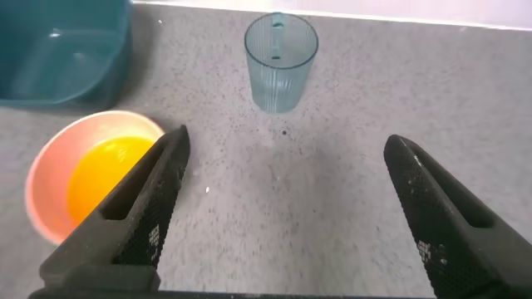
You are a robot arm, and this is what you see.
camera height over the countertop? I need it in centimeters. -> Approximately 34.0 centimetres.
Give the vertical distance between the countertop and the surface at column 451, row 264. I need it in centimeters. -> Approximately 25.6 centimetres.
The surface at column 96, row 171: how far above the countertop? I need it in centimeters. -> Approximately 2.7 centimetres.
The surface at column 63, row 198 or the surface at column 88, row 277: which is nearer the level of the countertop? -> The surface at column 63, row 198.
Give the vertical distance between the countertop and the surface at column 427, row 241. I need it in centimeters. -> Approximately 24.6 centimetres.
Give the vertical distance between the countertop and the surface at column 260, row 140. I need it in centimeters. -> Approximately 0.0 centimetres.
